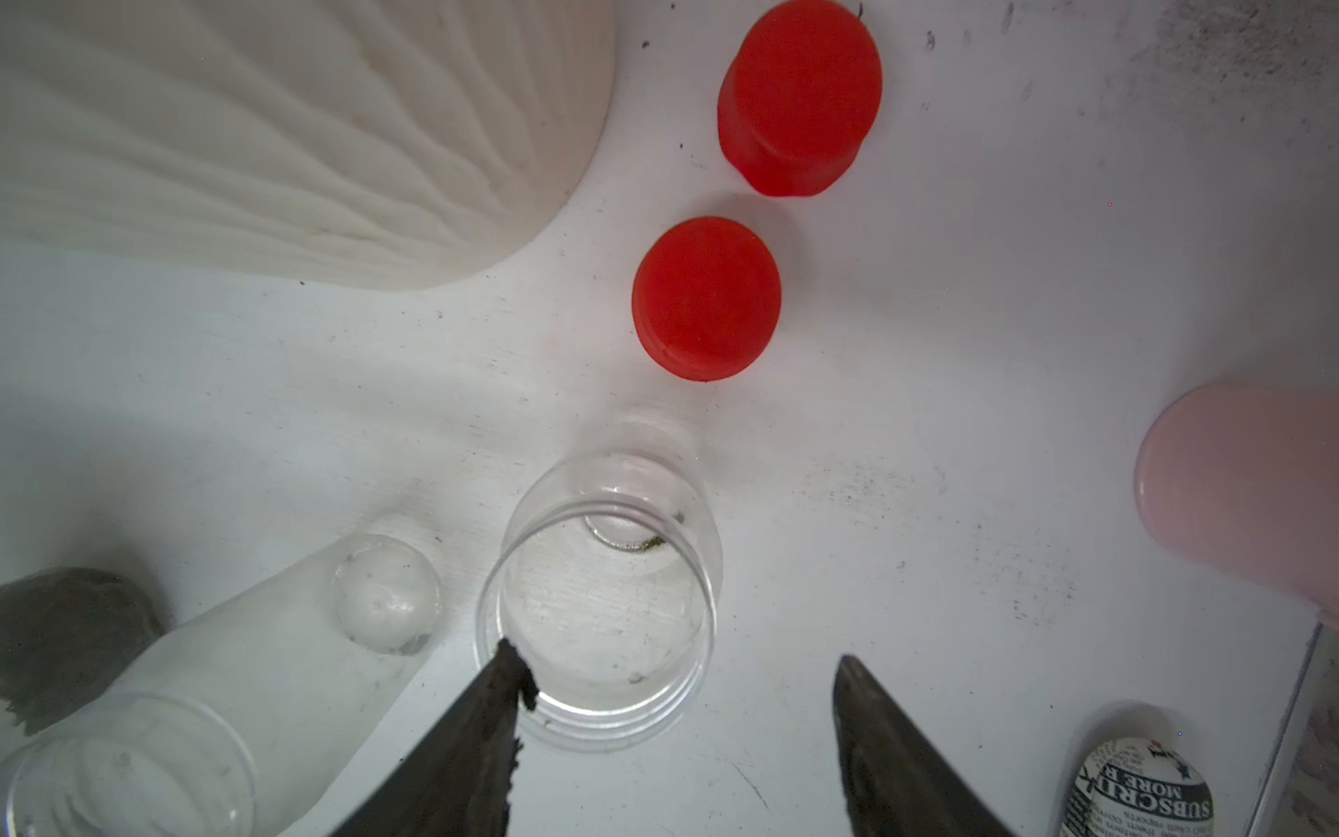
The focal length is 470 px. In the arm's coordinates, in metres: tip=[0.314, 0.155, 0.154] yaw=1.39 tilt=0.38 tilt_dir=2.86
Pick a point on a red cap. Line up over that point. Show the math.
Red cap: at (802, 91)
Going straight down, the gripper lands at: (666, 492)
Gap right in the image ~ 0.057 m
Gap up in the image ~ 0.169 m
Image right, in the arm's axes = (cos(yaw), sin(yaw)) = (cos(1.39), sin(1.39)) = (0.180, 0.984)
Image up, in the arm's axes = (-sin(yaw), cos(yaw)) = (-0.984, 0.180)
Move = gap right * image right + gap up * image up = 0.057 * (0.180, 0.984) + 0.169 * (-0.984, 0.180) = (-0.156, 0.087) m
New position = tip + move = (0.314, 0.155) + (-0.156, 0.087) = (0.158, 0.242) m
Distance to move = sqrt((-0.156)**2 + 0.087**2) = 0.179 m
Lined up before moving (within 0.02 m)? 0.179 >= 0.02, so no
